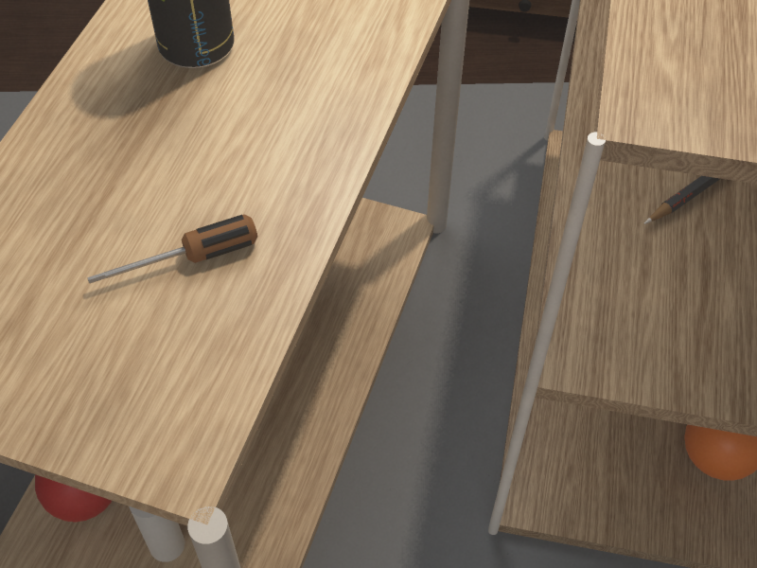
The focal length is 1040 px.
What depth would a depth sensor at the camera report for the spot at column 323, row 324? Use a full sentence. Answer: Along the camera's viewing axis, the spot at column 323, row 324 is 93.8 centimetres out.
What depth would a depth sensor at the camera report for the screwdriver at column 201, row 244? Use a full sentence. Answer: Along the camera's viewing axis, the screwdriver at column 201, row 244 is 60.4 centimetres out.
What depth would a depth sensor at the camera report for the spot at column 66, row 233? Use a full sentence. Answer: Along the camera's viewing axis, the spot at column 66, row 233 is 63.0 centimetres out.
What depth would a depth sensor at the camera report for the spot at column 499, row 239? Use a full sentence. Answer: Along the camera's viewing axis, the spot at column 499, row 239 is 101.0 centimetres out.
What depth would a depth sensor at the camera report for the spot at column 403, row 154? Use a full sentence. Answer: Along the camera's viewing axis, the spot at column 403, row 154 is 107.1 centimetres out.
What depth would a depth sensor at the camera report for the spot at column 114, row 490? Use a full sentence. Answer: Along the camera's viewing axis, the spot at column 114, row 490 is 53.5 centimetres out.
